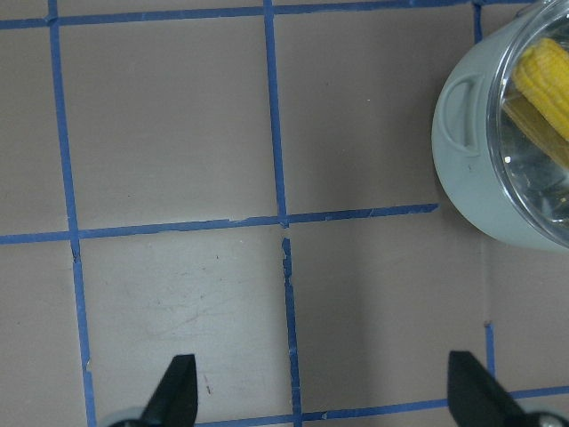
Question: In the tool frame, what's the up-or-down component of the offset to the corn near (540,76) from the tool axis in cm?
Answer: Shift 16.3 cm up to line up.

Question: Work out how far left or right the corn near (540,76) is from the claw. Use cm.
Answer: 22.8 cm right.

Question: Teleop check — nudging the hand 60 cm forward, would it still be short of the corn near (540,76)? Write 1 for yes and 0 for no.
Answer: 0

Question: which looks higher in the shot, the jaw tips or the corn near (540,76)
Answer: In the shot, the corn near (540,76) appears higher than the jaw tips.

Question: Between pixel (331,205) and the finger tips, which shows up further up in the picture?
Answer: Pixel (331,205) is further up in the picture.

